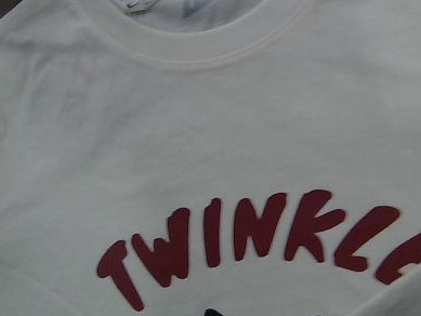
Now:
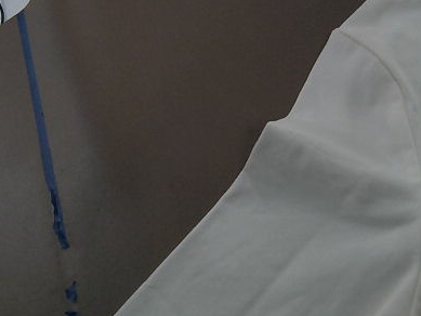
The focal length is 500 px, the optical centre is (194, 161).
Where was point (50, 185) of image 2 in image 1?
out of view
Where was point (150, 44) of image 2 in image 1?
out of view
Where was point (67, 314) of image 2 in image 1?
out of view
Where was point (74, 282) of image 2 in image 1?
out of view
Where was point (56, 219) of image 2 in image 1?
out of view
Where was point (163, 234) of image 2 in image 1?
out of view
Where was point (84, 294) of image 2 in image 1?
out of view
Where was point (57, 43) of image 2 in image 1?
out of view
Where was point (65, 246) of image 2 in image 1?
out of view
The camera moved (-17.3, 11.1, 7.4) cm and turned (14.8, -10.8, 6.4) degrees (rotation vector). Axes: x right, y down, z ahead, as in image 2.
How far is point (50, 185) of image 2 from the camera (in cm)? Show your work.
Same point in image 1: out of view, so can't triangulate
Depth by eye ≈ 43.3 cm
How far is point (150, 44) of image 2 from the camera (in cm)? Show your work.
Same point in image 1: out of view, so can't triangulate
Depth by eye ≈ 41.9 cm
